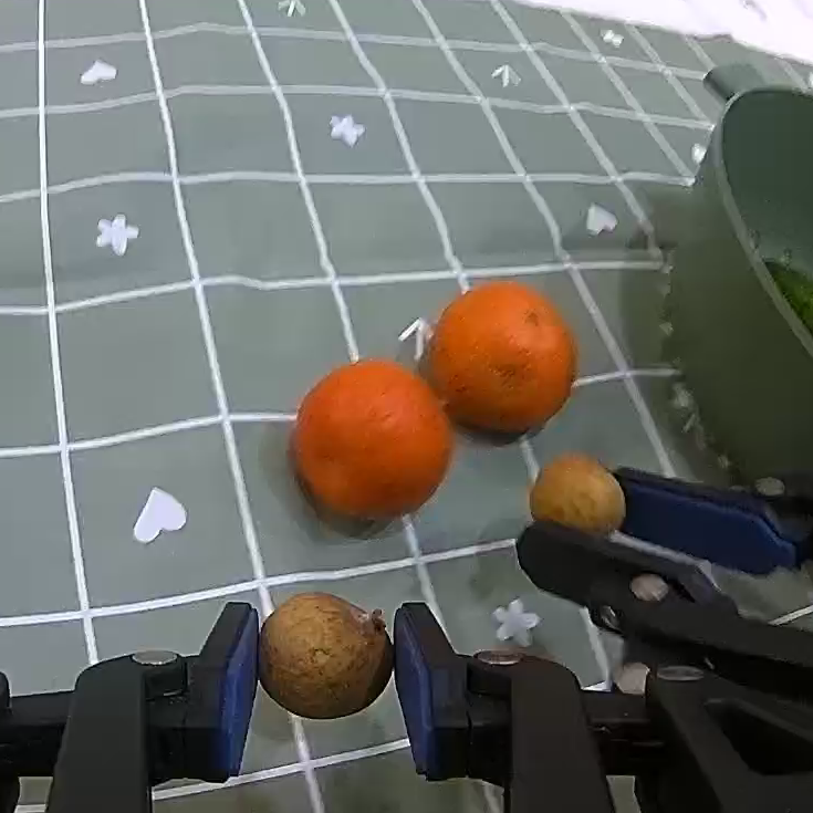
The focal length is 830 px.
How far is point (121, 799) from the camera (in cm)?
6.9
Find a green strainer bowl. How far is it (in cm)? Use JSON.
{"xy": [802, 180], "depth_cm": 30.8}
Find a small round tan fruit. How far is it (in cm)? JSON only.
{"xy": [574, 490], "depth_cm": 19.3}
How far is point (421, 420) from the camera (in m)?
0.212
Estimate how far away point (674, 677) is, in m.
0.097
